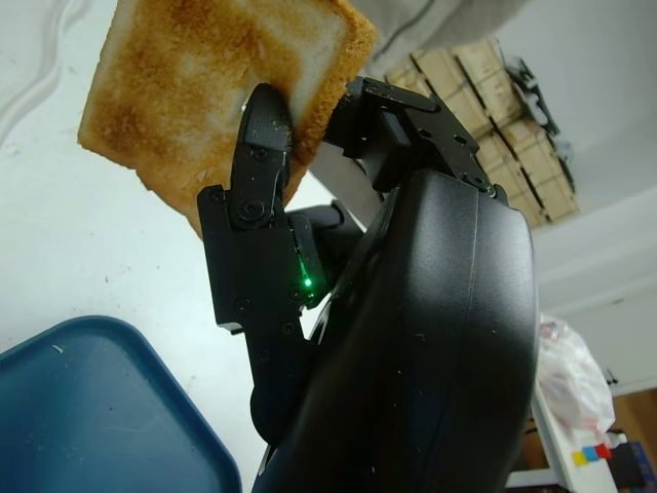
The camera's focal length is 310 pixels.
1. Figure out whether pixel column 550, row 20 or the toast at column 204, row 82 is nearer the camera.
toast at column 204, row 82
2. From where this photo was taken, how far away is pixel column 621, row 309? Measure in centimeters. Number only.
316.6
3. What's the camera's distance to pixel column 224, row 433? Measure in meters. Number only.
0.233
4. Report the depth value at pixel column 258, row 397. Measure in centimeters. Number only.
6.6
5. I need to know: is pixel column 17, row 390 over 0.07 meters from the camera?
yes
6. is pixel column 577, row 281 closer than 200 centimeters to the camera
no
